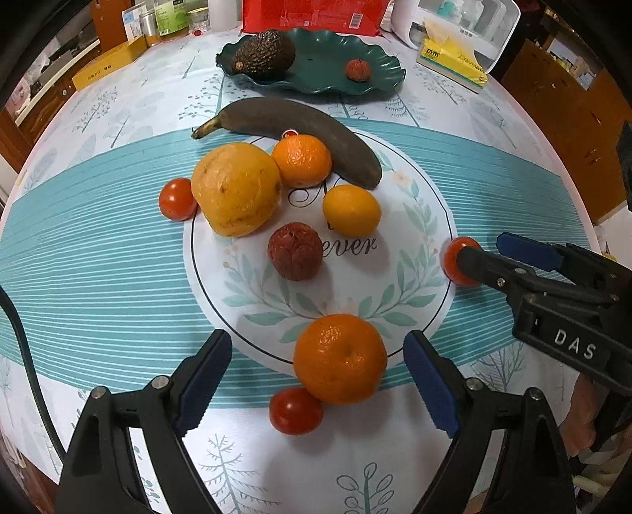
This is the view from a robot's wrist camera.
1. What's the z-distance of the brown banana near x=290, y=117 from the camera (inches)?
About 6 in.
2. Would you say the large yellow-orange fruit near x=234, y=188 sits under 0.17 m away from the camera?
Yes
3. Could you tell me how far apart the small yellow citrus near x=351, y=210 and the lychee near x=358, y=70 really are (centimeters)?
~21 cm
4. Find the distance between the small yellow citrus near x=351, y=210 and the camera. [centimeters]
About 14 cm.
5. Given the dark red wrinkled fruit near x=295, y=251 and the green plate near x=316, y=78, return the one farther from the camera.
It would be the green plate.
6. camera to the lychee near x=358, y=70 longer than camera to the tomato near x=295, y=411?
Yes
